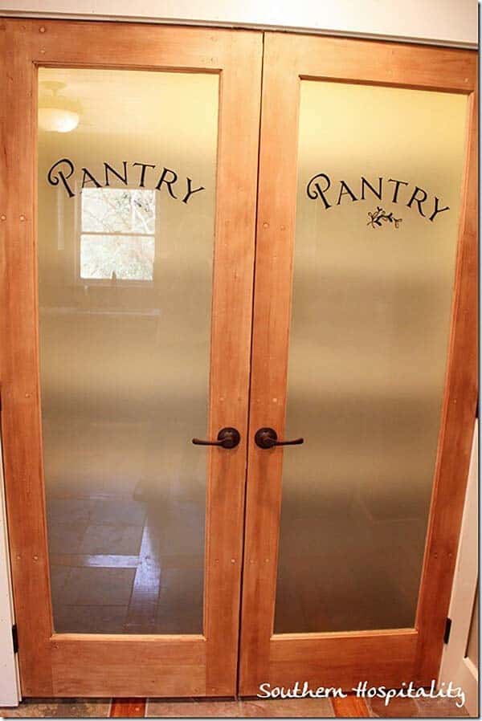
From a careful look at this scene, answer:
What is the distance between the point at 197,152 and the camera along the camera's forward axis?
4.49 feet

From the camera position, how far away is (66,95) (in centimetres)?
134

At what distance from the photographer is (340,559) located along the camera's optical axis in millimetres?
1628

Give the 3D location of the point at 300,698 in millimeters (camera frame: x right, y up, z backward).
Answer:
(212, -1198, -1646)

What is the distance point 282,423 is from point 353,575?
0.64 metres

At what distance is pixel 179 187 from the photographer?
4.53 ft

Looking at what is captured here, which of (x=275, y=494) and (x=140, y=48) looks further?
(x=275, y=494)

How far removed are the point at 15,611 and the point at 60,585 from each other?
0.16m

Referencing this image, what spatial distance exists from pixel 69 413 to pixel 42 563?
1.68 feet

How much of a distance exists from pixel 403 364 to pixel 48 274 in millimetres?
1162

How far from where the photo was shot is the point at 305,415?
1523 millimetres

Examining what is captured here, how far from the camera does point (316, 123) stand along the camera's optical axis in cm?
138

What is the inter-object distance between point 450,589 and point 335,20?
6.10 ft

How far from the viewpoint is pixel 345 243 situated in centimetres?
145

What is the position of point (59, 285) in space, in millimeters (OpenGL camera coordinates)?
(-557, 230, -1423)

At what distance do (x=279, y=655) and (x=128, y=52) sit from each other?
1966 mm

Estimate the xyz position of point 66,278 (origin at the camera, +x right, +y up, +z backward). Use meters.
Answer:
(-0.53, 0.25, -1.42)

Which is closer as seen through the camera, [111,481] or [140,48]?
[140,48]

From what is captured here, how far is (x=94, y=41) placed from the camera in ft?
4.22

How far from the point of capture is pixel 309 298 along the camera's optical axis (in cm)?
146

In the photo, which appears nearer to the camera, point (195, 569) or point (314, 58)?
point (314, 58)
